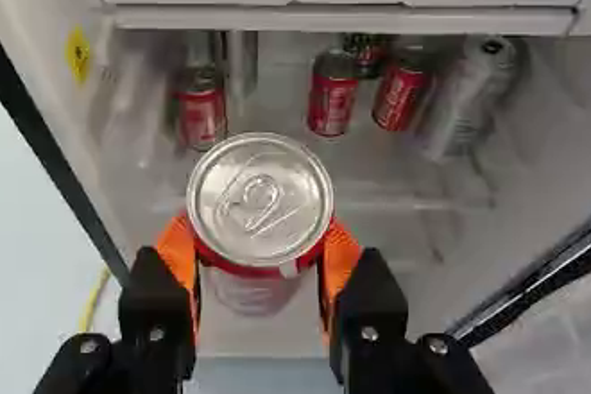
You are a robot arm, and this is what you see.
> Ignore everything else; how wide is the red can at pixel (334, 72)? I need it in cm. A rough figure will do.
Roughly 6 cm.
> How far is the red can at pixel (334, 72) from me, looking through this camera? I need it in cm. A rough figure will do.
It's about 52 cm away.
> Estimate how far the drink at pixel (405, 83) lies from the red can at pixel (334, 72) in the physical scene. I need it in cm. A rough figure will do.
Estimated: 8 cm.
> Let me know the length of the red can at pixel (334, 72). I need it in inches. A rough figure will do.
Roughly 4 in.
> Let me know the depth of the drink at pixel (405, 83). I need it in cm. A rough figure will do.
Somewhere near 51 cm.
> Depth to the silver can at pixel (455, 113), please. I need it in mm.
It's roughly 473 mm from the lens.
